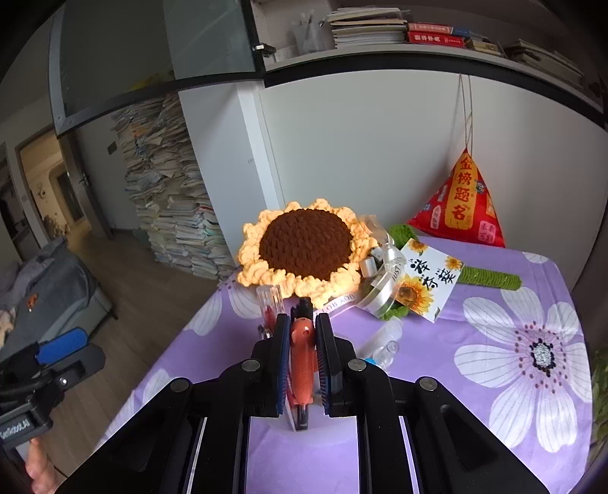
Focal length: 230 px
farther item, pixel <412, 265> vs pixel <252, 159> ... pixel <252, 159>
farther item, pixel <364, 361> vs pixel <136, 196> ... pixel <136, 196>
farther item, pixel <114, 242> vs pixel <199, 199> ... pixel <114, 242>
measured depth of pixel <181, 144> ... 29 inches
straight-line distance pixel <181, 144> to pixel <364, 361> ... 38 inches
